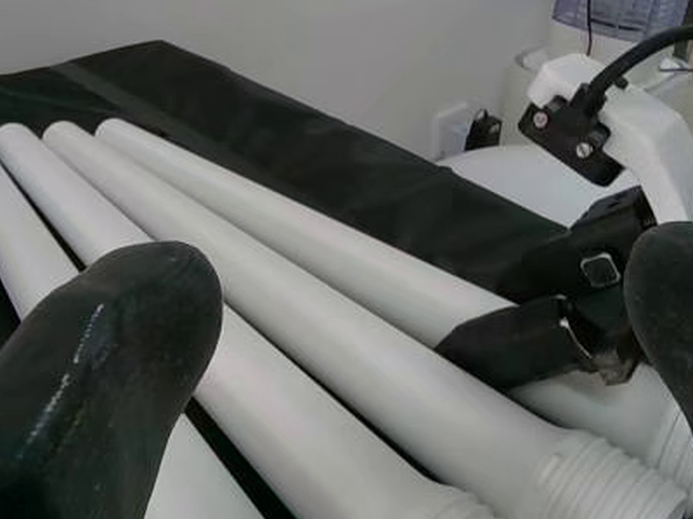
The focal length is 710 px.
Prompt: Roughly how much farther back than the surface at <461, 518> is the surface at <137, 224>, in cm? No need to be exact. Write numbers in words.
Response: Sixteen centimetres

Prompt: camera distance: the surface at <108, 54> less than the surface at <404, 511>? Return a boolean.
Response: False

Prompt: How far from the camera would you say the surface at <368, 395> is, in cm? No need to be exact. Write numbers in words.
Response: Twenty-four centimetres

Prompt: Who's closer to the camera, the surface at <252, 511> or the surface at <291, 170>?
Response: The surface at <252, 511>

